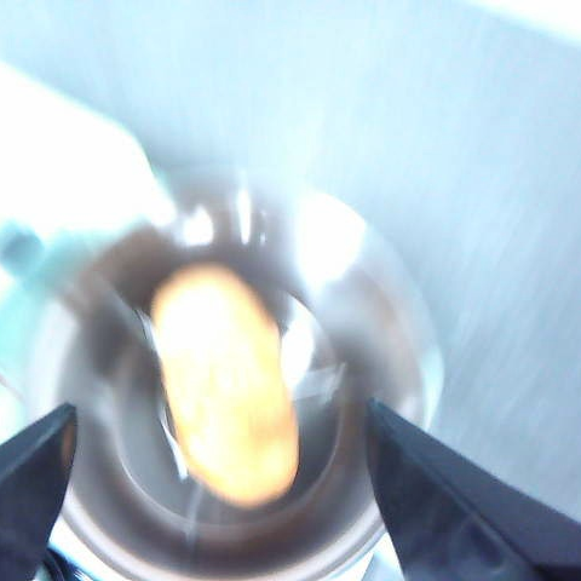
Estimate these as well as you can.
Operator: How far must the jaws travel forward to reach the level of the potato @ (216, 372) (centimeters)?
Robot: Approx. 8.2 centimeters.
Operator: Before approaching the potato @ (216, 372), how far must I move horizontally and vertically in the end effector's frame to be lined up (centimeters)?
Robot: Left: 0.2 centimeters and down: 3.5 centimeters.
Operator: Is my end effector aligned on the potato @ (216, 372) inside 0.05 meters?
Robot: Yes.
